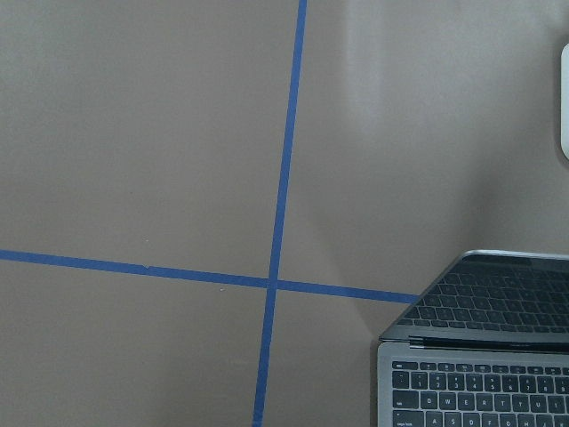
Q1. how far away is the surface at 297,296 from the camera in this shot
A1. 43.7 centimeters

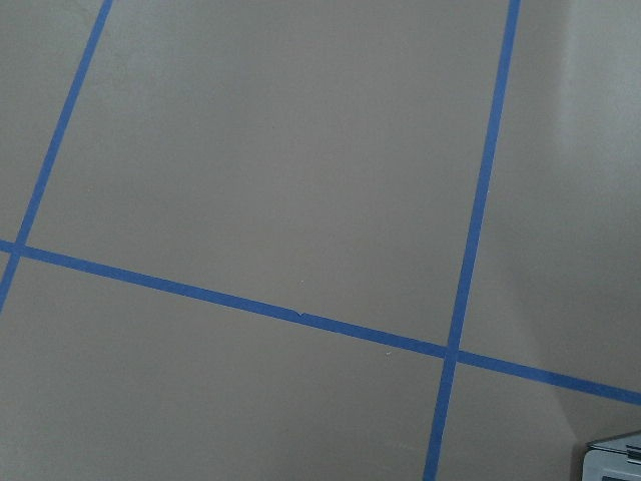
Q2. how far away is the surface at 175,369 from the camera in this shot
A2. 40.3 centimeters

